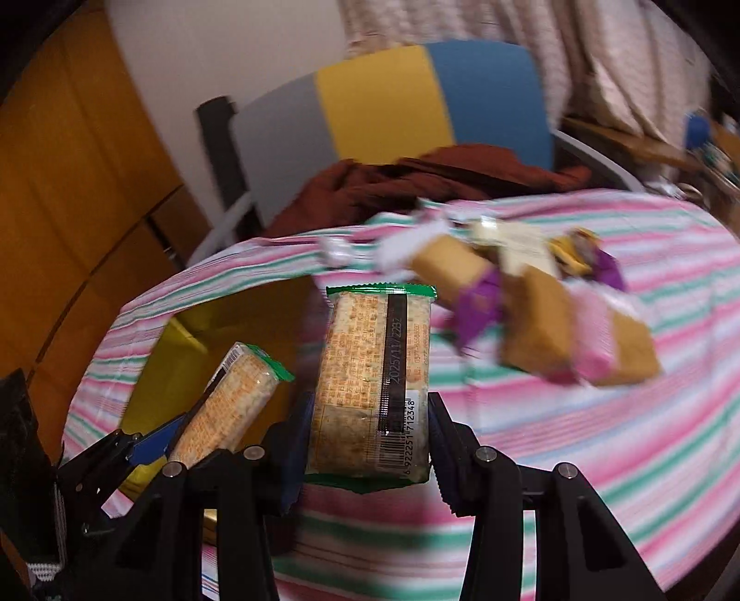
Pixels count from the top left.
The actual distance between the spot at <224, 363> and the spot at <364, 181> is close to 56.1 cm.
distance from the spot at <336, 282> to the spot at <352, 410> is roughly 27.8 cm
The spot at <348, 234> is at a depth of 42.8 cm.
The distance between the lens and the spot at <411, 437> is 10.3 cm.
